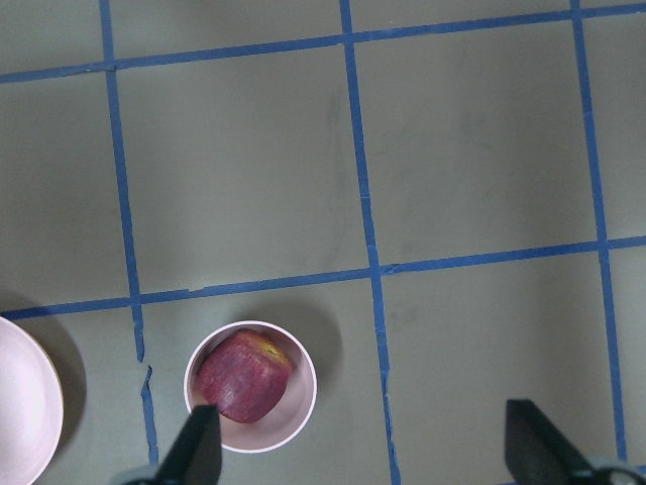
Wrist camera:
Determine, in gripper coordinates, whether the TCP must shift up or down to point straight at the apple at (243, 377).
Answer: down
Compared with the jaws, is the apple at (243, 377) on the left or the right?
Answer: left
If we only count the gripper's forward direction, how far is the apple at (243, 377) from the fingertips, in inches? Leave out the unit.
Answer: 9.5
